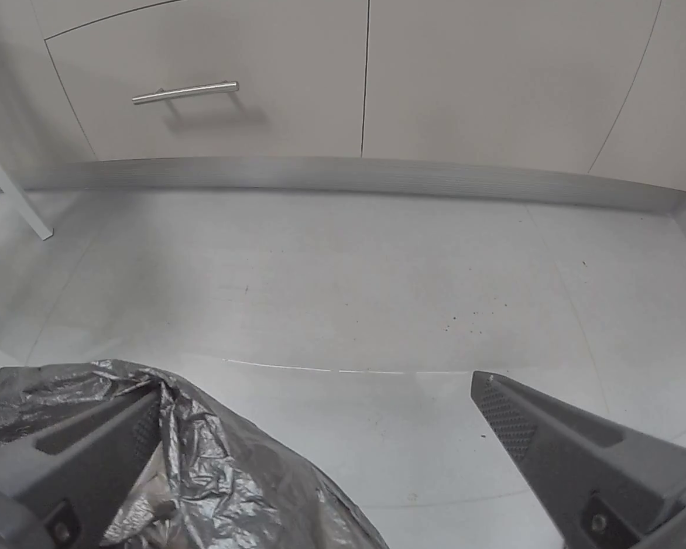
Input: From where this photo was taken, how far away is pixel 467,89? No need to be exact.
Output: Approximately 311 mm.
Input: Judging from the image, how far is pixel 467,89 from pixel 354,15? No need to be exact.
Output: Approximately 161 mm.
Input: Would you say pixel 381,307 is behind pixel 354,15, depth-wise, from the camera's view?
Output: Yes.
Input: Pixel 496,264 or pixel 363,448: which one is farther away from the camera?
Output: Pixel 496,264.
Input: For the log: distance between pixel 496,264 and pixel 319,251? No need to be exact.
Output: Approximately 272 mm.
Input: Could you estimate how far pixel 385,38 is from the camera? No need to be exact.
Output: Approximately 267 mm.
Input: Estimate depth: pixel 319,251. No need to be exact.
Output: Approximately 449 mm.
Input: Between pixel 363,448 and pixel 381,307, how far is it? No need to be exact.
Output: Approximately 171 mm.
